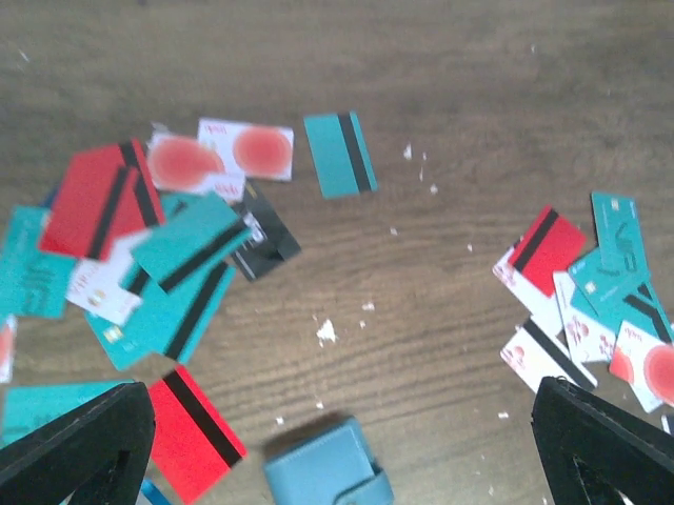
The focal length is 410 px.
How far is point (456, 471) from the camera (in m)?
0.332
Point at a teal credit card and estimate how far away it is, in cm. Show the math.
Location: (616, 215)
Edge pixels: (612, 194), (626, 271)
Span in the image = √((626 - 612)² + (271 - 194)²) = 78 px
Physical span ≈ 8.5 cm
Distance from the camera = focal length × physical span / span in the image = 410 × 8.5 / 78 = 44.7 cm
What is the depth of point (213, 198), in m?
0.357
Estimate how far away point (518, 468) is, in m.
0.342
